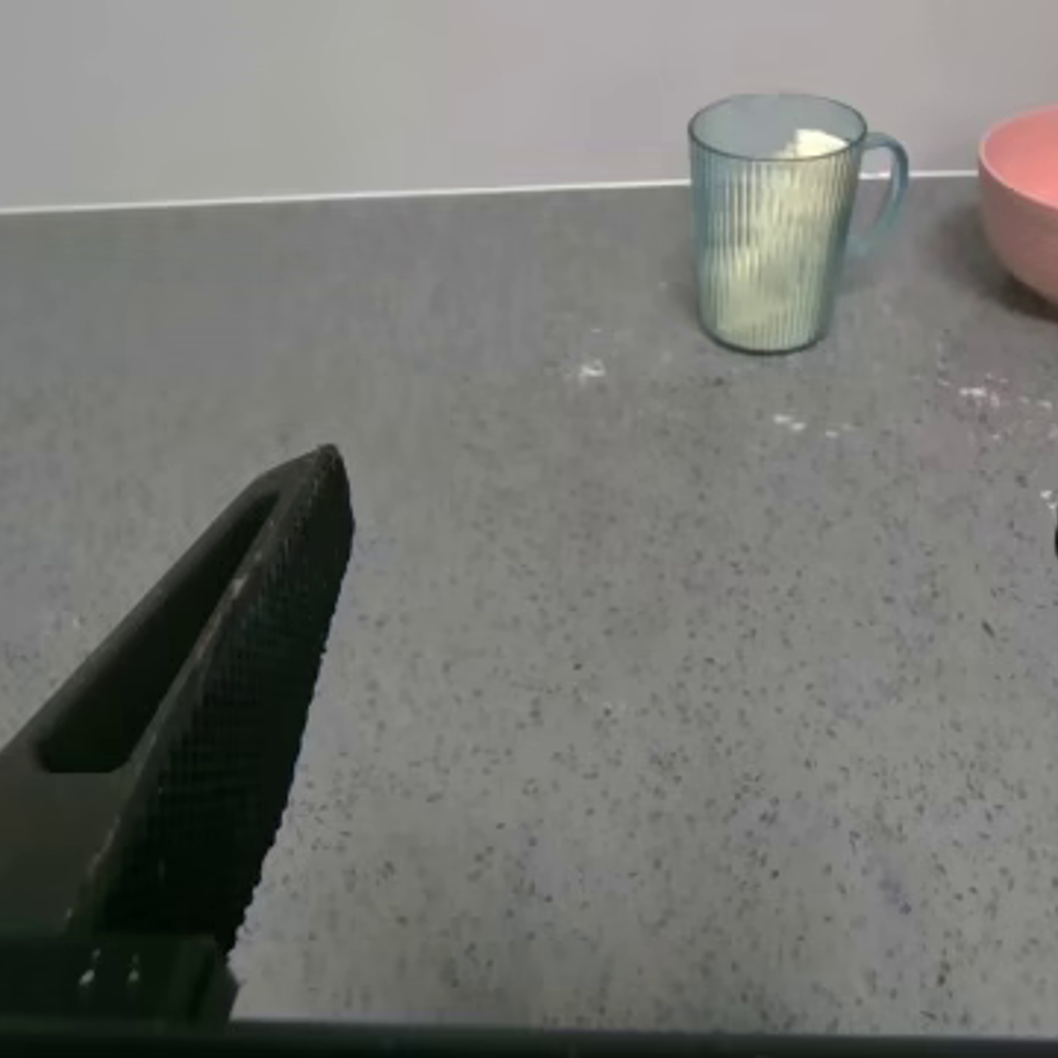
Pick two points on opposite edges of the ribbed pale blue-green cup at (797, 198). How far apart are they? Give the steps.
Physical size ≈ 12.5 cm
Edges: (797, 95), (797, 348)
Apparent size = 348 − 95 = 253 px
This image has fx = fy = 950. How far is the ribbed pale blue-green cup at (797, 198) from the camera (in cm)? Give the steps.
Distance from the camera = focal length × physical size ÷ apparent size = 950 × 12.5 ÷ 253 = 46.9 cm
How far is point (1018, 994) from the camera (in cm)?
26.5
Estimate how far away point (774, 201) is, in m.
0.435
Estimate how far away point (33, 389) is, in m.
0.513
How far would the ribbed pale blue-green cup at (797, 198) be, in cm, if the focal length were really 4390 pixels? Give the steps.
Distance from the camera = focal length × physical size ÷ apparent size = 4390 × 12.5 ÷ 253 = 216.9 cm
